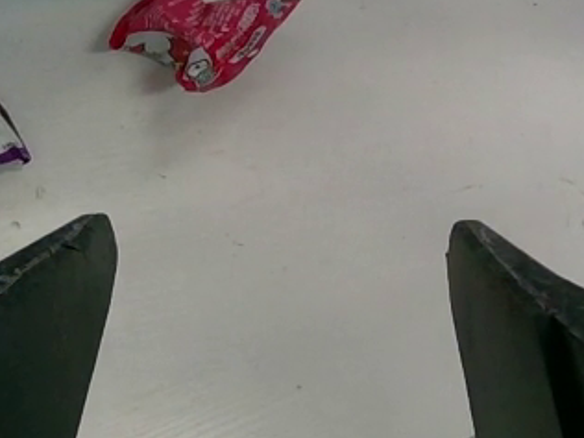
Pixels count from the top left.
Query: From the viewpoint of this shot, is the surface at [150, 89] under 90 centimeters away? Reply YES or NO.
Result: YES.
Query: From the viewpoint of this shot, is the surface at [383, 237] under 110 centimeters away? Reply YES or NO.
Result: YES.
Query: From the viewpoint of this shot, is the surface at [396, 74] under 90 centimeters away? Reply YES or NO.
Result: YES.
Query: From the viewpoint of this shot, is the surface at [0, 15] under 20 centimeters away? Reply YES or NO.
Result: NO.
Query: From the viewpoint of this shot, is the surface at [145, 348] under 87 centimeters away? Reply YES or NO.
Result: YES.
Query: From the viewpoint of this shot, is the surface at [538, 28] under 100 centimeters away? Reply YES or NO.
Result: YES.
